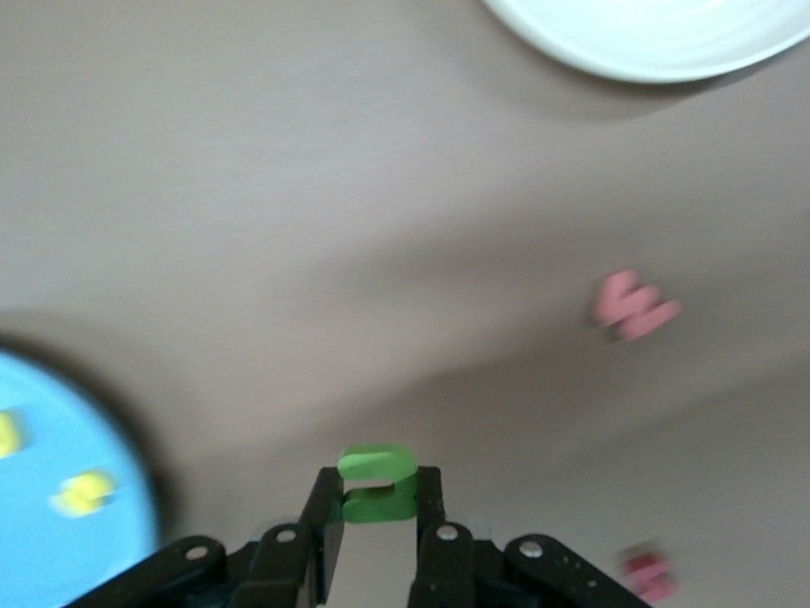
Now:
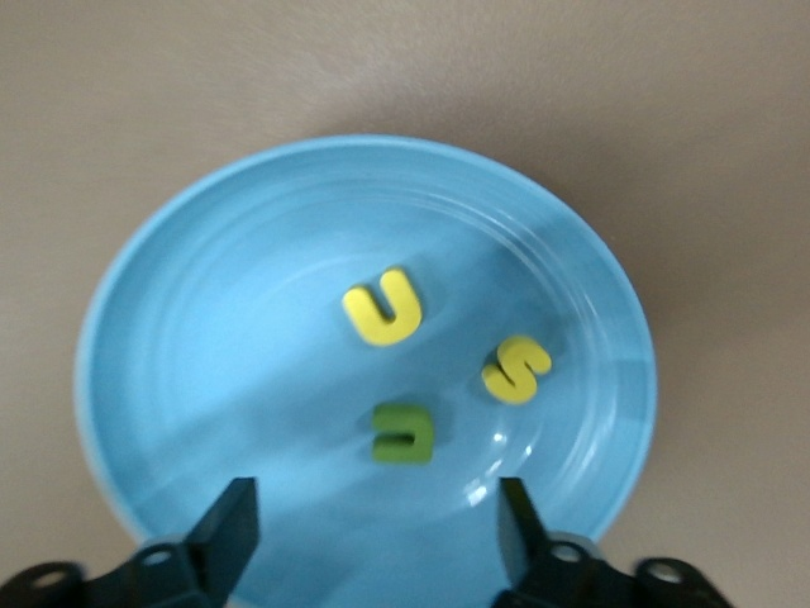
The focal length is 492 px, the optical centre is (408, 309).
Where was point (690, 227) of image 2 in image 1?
[210, 420]
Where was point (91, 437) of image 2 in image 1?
out of view
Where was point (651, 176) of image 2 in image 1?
[181, 385]
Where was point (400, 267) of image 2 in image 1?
[8, 414]
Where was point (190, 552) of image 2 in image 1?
on the gripper
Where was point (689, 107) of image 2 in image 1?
[201, 348]
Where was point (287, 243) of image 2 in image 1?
out of view
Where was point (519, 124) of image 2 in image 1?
[94, 340]
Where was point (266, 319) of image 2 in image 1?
out of view
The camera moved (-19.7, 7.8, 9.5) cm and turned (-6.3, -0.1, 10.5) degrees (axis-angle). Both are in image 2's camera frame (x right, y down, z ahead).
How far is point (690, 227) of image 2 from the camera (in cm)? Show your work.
Match in image 1: (210, 420)
Lens distortion: small
Without the rotation = (210, 420) rotated by (6.3, 0.1, -10.5) degrees = (233, 398)
Shift in x = 233 - 690 = -457 px
Pixels from centre = 233 - 408 = -175 px
Depth = (focal length * move right - pixels from centre * move ahead) / shift = (492 * (-19.7) - (-175) * 9.5) / (-457) = (-9692.4 - (-1662.5)) / (-457) = -8029.9 / (-457) = 17.6 cm
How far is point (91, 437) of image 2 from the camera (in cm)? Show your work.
Match in image 1: out of view, so can't triangulate
Depth ≈ 16.7 cm
